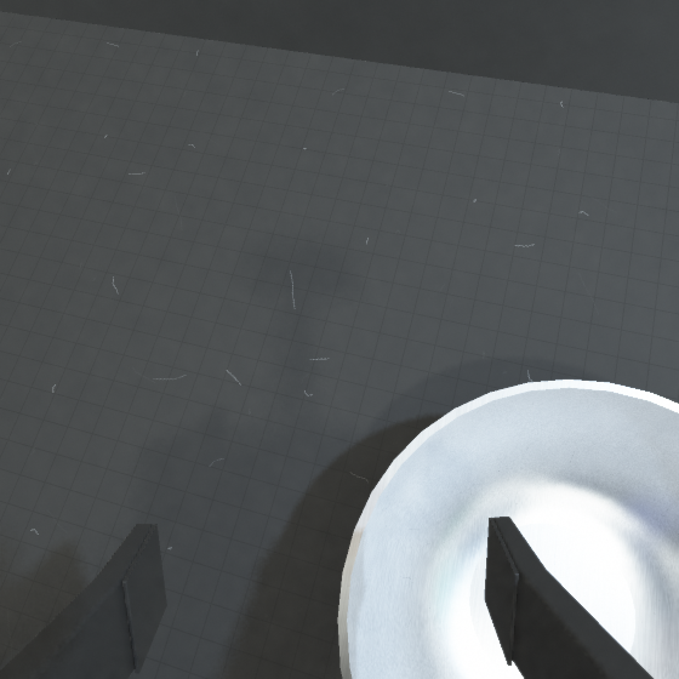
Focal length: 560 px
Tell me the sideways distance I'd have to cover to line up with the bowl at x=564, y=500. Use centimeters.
Right by 9.8 centimeters.
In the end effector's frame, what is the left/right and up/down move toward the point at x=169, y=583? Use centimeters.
Left by 7.1 centimeters, down by 8.0 centimeters.
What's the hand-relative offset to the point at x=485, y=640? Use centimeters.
Right by 6.2 centimeters, down by 8.6 centimeters, forward by 6.5 centimeters.
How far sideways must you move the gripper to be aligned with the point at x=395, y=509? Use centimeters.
Right by 2.5 centimeters.
